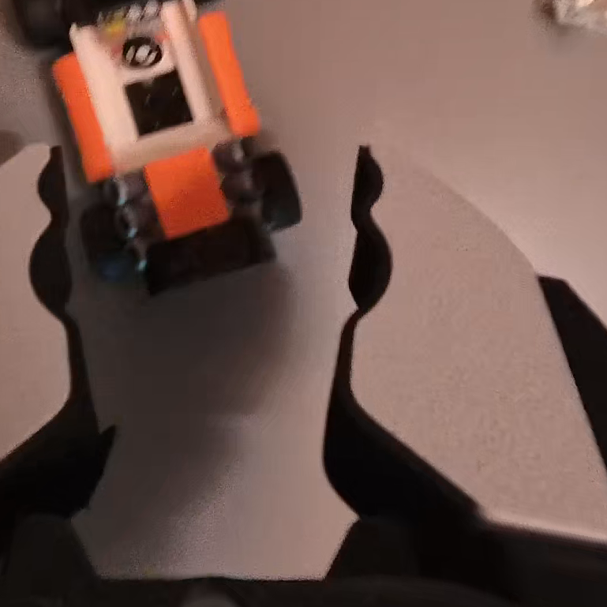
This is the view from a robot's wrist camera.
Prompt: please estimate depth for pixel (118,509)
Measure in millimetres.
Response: Pixel (118,509) is at a depth of 185 millimetres.

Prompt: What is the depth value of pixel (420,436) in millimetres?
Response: Judging by eye, pixel (420,436) is 75 millimetres from the camera.

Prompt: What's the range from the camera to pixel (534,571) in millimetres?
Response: The camera depth at pixel (534,571) is 66 millimetres.

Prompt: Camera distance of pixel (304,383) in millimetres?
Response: Pixel (304,383) has a depth from the camera of 189 millimetres.

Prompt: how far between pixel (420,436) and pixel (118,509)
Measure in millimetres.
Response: A string stretched from pixel (420,436) to pixel (118,509) would measure 135 millimetres.

